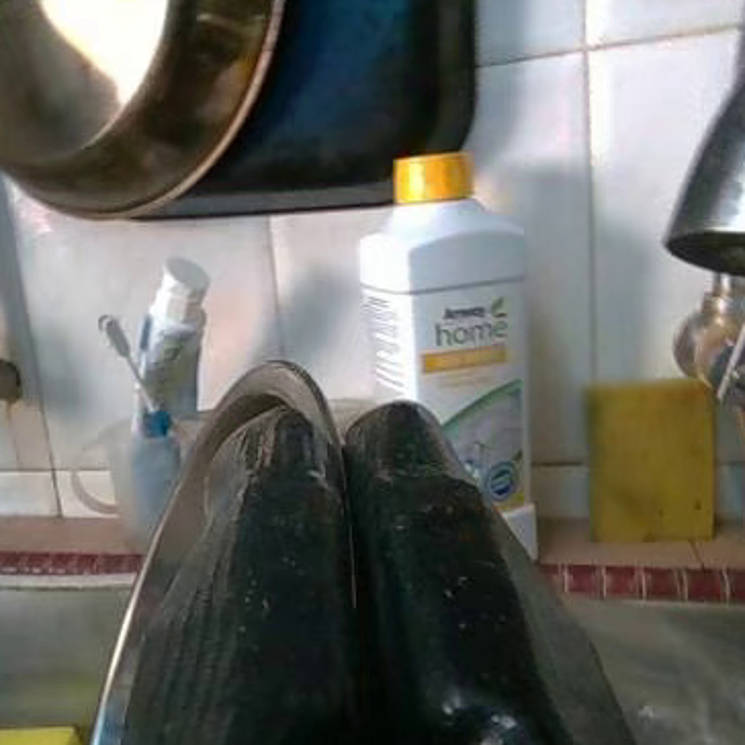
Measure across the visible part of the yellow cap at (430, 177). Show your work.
Real span ≈ 3.7 cm
Edge pixels: (396, 180), (471, 174)
Span in the image = √((471 − 396)² + (180 − 174)²) = 75 px
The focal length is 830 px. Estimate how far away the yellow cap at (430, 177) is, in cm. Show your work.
Distance = focal length × real span ÷ span in the image = 830 × 3.7 ÷ 75 = 40.9 cm
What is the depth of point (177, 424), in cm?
50.8
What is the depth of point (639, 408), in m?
0.448
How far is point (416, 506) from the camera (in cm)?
7.0
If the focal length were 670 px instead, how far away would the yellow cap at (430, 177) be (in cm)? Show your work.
Distance = focal length × real span ÷ span in the image = 670 × 3.7 ÷ 75 = 33.1 cm
